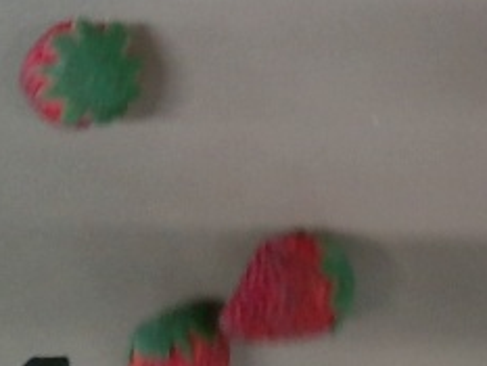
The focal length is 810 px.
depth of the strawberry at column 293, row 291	0.23m
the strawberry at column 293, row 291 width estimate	0.03m
